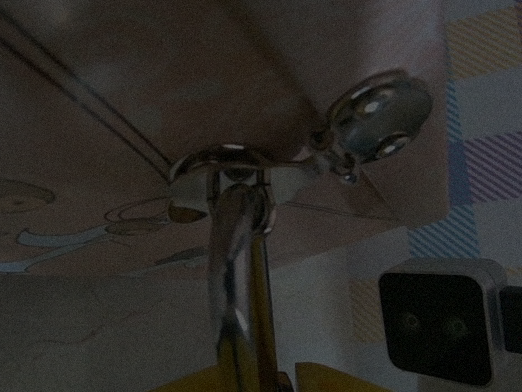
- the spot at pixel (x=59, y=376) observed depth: 13.8 cm
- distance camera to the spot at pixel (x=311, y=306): 39.5 cm
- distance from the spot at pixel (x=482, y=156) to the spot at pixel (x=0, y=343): 60.3 cm
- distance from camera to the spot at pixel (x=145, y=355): 17.7 cm
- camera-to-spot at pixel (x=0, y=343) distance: 12.1 cm
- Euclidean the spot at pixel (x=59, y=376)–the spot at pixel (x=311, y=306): 28.3 cm
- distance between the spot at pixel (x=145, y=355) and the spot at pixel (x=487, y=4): 66.1 cm
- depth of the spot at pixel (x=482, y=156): 58.7 cm
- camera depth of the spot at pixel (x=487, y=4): 61.9 cm
